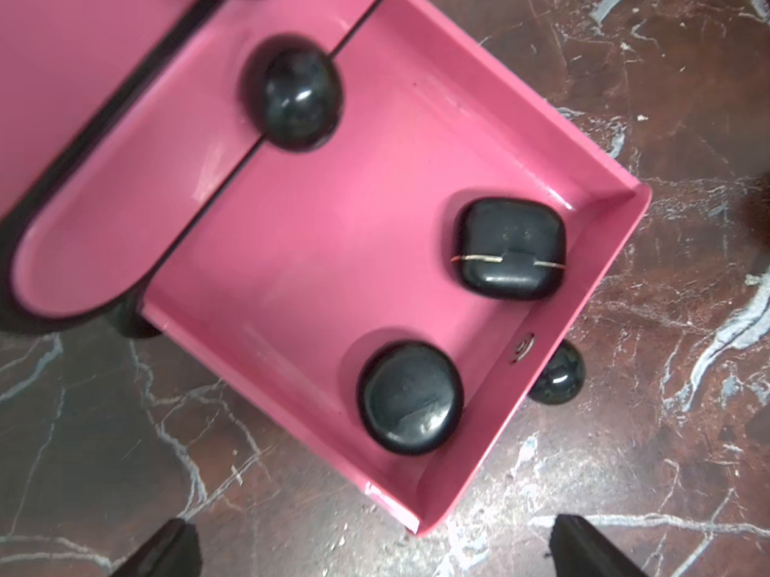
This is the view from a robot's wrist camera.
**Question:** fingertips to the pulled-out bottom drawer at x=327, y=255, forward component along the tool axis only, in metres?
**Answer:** 0.127

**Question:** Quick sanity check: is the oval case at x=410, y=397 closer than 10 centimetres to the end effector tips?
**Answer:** yes

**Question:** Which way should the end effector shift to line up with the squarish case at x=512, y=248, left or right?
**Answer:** right

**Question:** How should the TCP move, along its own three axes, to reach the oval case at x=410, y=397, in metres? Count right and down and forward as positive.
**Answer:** [0.016, 0.028, 0.080]

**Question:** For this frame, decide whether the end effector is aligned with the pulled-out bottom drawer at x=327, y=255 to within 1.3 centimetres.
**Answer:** no

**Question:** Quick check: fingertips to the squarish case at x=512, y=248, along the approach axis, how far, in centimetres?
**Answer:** 11.2

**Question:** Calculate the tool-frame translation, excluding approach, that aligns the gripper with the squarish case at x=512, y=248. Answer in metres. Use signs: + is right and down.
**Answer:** [0.062, -0.025]

